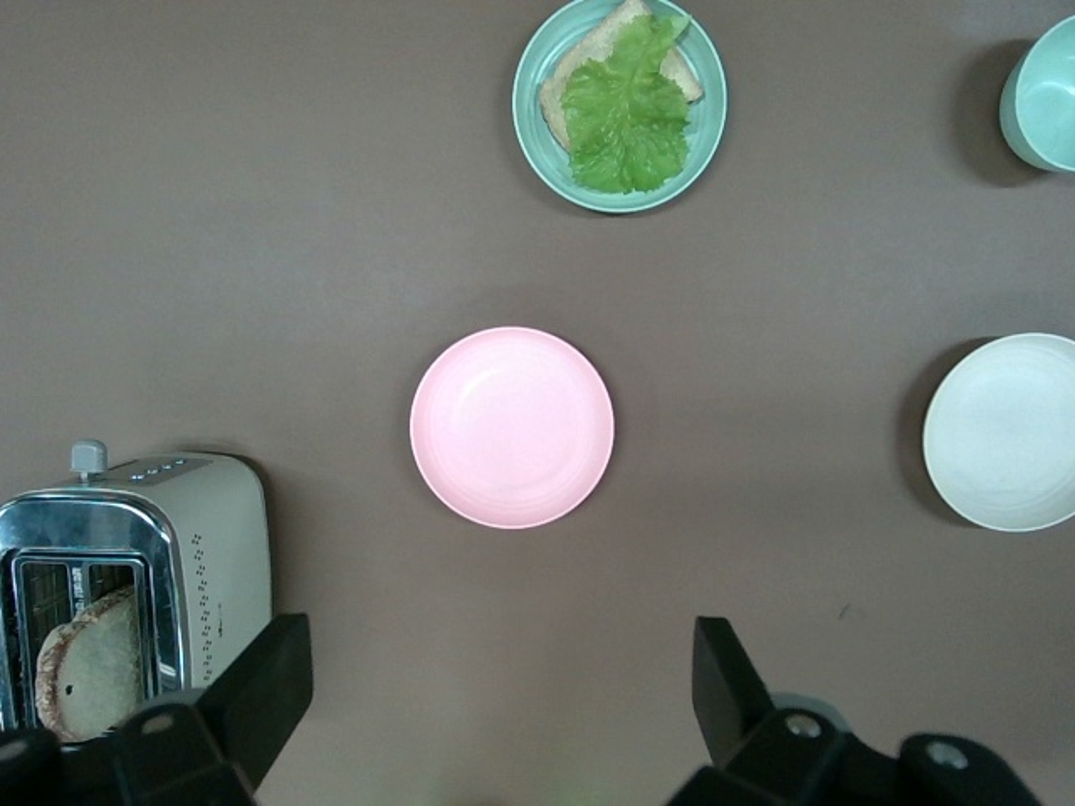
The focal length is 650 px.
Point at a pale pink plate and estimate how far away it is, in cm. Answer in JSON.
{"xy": [513, 429], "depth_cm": 65.3}
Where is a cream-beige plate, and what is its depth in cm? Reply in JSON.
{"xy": [1006, 430], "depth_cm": 63.8}
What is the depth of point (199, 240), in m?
0.64
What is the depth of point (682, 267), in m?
0.64
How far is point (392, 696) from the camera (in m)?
0.69
